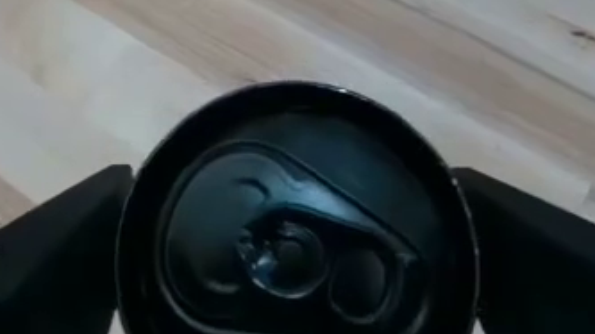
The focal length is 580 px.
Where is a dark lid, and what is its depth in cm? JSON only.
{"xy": [295, 261], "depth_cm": 8.9}
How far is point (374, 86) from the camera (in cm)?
25.6
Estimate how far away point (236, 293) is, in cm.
8.9
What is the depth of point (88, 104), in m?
0.270
